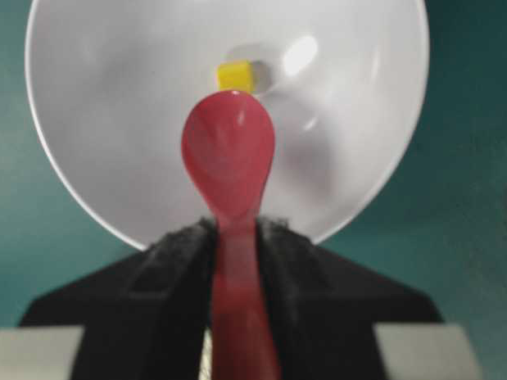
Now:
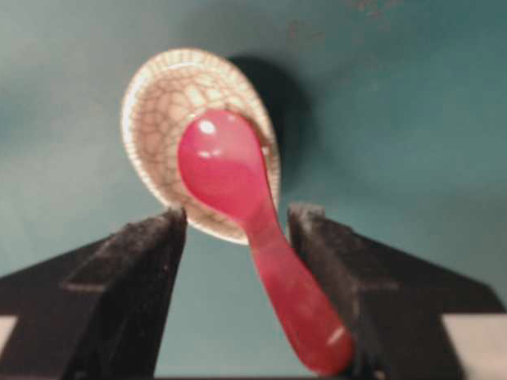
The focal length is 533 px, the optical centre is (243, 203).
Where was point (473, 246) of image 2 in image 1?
out of view
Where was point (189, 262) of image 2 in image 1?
out of view
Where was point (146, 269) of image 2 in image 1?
on the gripper
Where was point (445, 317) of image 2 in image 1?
on the gripper
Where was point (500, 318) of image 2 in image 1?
on the gripper
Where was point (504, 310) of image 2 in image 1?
on the gripper
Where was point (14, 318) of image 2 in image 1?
on the gripper
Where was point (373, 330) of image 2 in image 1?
on the gripper
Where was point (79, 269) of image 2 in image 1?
on the gripper
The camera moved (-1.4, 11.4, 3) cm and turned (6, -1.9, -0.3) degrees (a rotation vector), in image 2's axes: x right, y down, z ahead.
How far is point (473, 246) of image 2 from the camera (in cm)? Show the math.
Match in image 1: out of view, so can't triangulate
Depth by eye ≈ 23.1 cm
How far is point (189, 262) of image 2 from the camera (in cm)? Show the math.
Match in image 1: out of view, so can't triangulate
Depth by eye ≈ 26.3 cm
